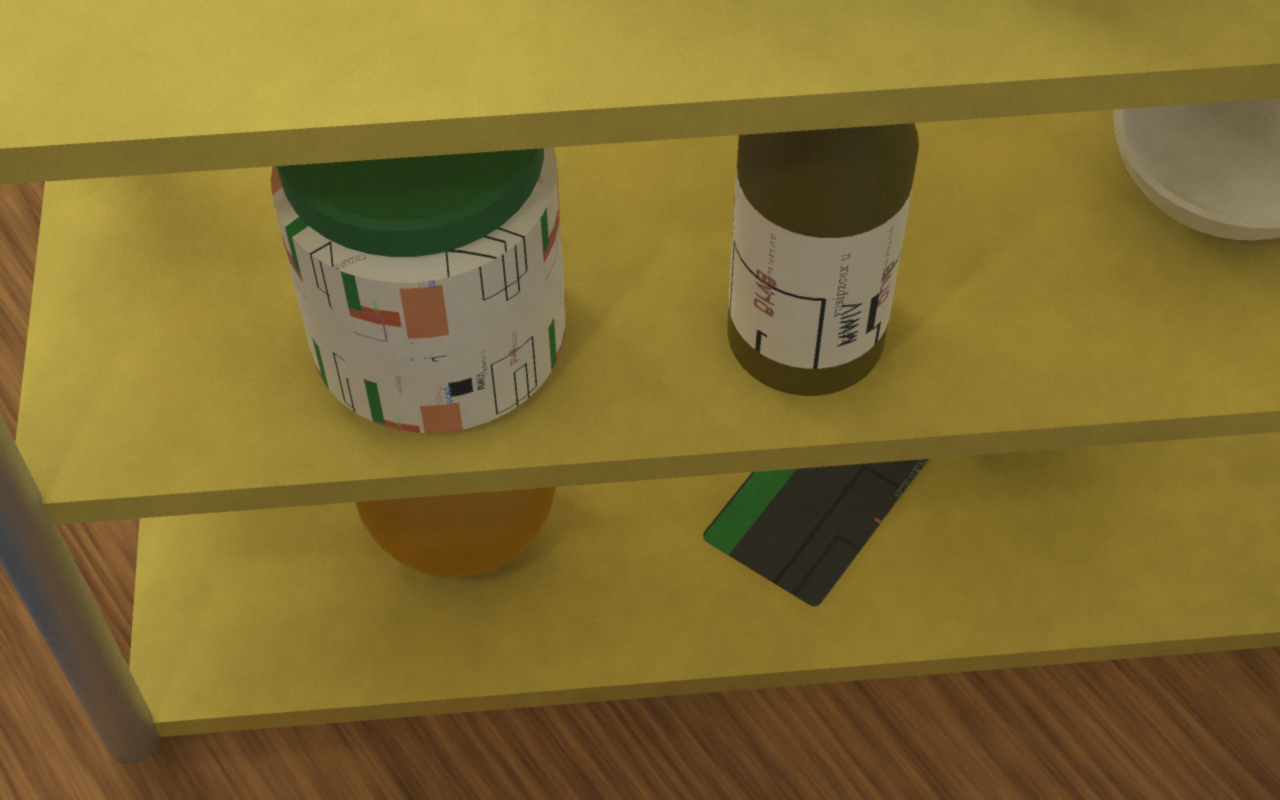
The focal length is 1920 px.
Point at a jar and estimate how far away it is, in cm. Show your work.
Pixel: (428, 281)
Opposite edges: (299, 303), (563, 285)
Size in the image = sqrt((563 - 299)**2 + (303 - 285)**2) = 265 px
Actual size ~ 7.8 cm
Distance from the camera = focal length * actual size / size in the image = 1920 * 7.8 / 265 = 56.5 cm
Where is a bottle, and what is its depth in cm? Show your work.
Pixel: (817, 252)
Opposite edges: (731, 252), (898, 261)
Size in the image = sqrt((898 - 731)**2 + (261 - 252)**2) = 167 px
Actual size ~ 4.9 cm
Distance from the camera = focal length * actual size / size in the image = 1920 * 4.9 / 167 = 56.3 cm
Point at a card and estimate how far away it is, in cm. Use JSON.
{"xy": [808, 521], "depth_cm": 75.1}
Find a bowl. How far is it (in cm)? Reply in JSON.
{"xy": [1208, 164], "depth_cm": 64.3}
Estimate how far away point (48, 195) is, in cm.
64.2
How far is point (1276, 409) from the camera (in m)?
0.59
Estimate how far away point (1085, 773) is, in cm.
70.6
